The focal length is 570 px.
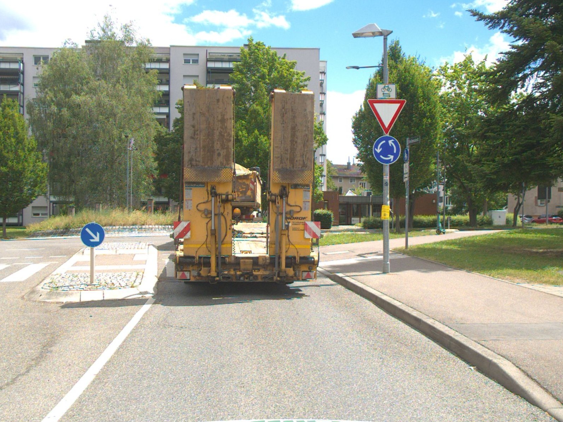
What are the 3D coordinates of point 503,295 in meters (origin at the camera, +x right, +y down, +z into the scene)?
(3.61, 1.31, 9.42)

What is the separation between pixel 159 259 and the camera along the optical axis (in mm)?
16676

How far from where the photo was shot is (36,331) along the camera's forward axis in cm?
713

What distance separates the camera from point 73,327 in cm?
730

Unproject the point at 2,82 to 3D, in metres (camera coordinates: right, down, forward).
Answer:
(-37.90, -16.73, 76.74)

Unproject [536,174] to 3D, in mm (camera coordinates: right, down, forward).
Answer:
(7241, -987, 16431)

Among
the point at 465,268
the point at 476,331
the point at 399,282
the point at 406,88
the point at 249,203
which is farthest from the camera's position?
the point at 406,88

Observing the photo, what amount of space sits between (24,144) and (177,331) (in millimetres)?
42629

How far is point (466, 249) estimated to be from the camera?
1786 centimetres

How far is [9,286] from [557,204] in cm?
7720

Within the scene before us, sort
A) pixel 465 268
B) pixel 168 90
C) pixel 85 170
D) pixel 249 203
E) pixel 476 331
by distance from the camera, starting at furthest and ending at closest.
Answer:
pixel 168 90 → pixel 85 170 → pixel 249 203 → pixel 465 268 → pixel 476 331

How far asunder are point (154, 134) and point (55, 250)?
1421 inches

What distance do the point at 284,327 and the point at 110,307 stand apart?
299 cm

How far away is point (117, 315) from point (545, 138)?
13.4m

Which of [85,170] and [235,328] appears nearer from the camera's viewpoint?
[235,328]

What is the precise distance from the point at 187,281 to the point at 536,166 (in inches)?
450

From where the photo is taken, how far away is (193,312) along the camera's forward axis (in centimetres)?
876

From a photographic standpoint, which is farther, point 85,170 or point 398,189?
point 85,170

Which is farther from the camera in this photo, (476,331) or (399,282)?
(399,282)

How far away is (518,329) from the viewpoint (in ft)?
22.2

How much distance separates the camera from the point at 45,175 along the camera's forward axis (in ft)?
152

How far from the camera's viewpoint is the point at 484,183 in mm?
17193

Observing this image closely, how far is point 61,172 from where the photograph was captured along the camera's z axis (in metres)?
54.7
